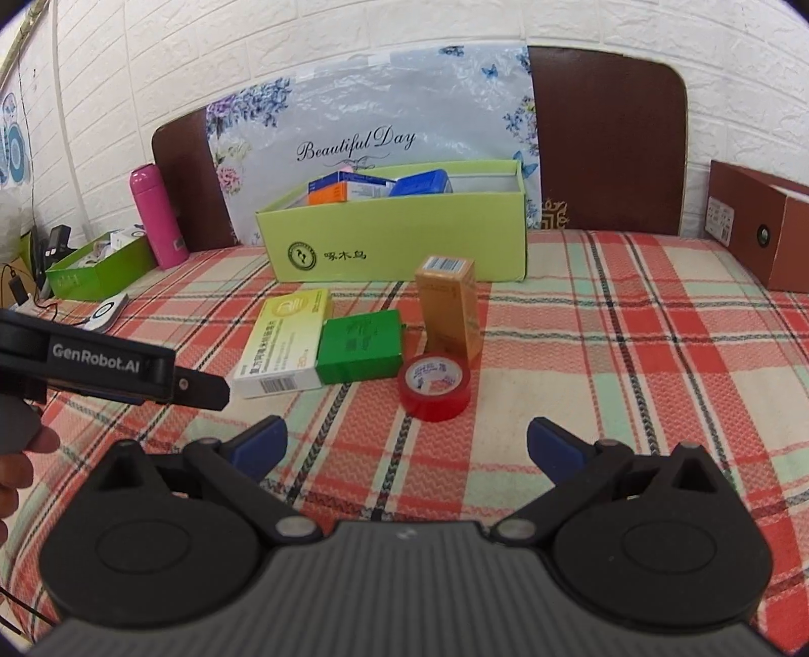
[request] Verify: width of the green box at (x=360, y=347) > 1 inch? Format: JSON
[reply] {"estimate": true}
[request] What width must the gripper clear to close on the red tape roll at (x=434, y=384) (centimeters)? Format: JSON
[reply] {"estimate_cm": 4.4}
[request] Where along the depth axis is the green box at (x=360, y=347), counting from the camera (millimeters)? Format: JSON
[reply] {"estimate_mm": 262}
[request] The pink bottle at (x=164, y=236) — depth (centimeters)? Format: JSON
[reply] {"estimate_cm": 54.7}
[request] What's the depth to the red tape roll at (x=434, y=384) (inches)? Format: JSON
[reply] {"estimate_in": 8.9}
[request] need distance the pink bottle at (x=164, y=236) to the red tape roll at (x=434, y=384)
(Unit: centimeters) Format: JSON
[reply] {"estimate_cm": 57.8}
